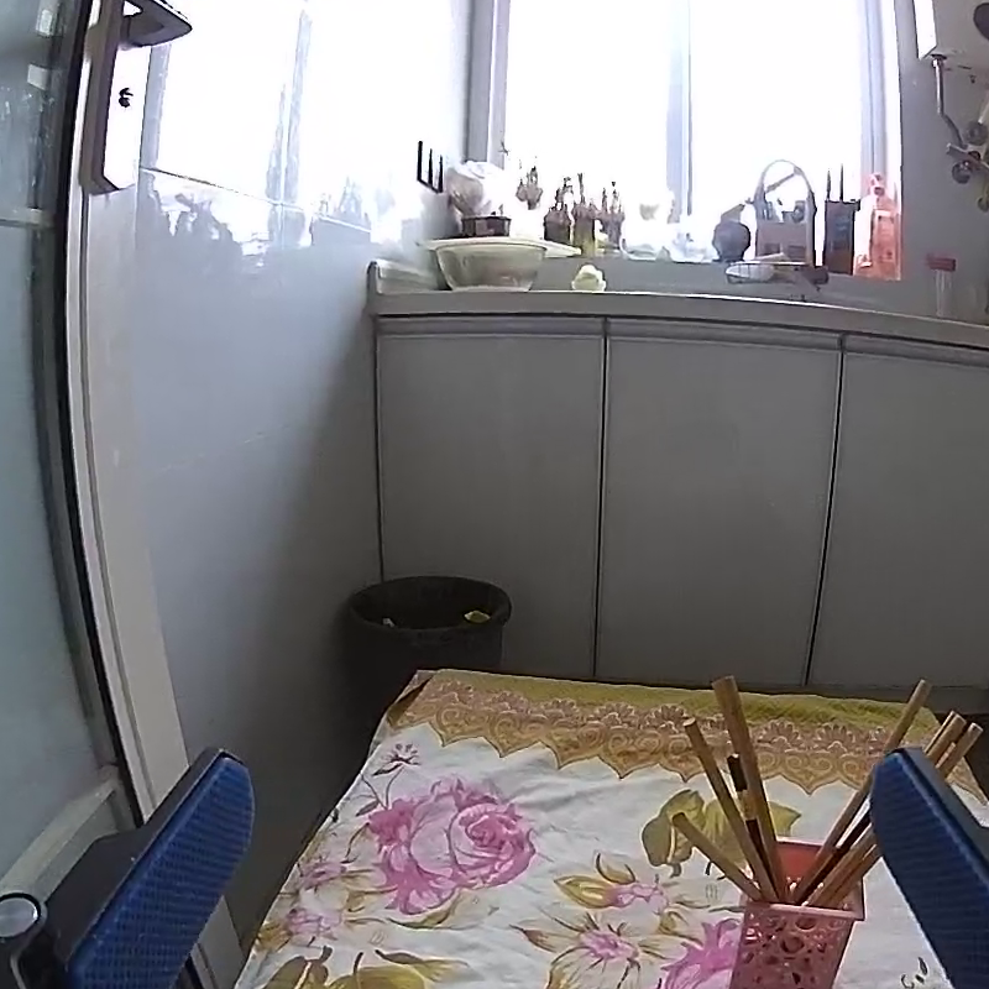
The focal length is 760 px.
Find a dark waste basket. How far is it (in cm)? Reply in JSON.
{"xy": [432, 632], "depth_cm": 109.3}
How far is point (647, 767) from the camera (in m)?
0.732
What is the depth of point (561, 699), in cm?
85.8
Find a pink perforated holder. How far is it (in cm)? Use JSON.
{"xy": [789, 950], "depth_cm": 42.0}
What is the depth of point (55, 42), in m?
0.309
